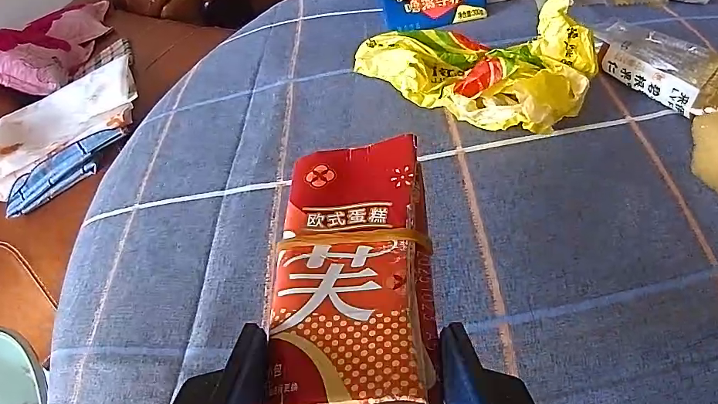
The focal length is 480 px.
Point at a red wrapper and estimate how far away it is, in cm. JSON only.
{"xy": [352, 318], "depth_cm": 11.5}
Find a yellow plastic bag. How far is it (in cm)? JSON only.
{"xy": [528, 85], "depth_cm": 18.8}
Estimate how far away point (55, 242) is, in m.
0.714
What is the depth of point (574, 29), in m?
0.188
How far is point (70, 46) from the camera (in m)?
1.337
